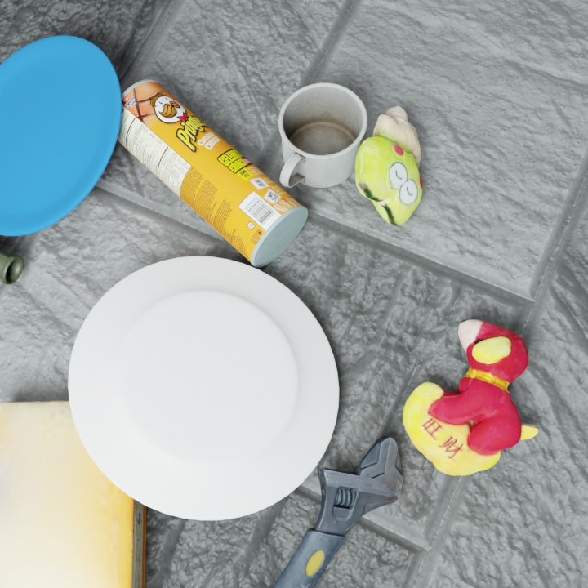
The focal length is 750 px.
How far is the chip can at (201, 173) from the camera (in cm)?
75.3
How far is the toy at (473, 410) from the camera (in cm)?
65.0
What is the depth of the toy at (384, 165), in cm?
72.7
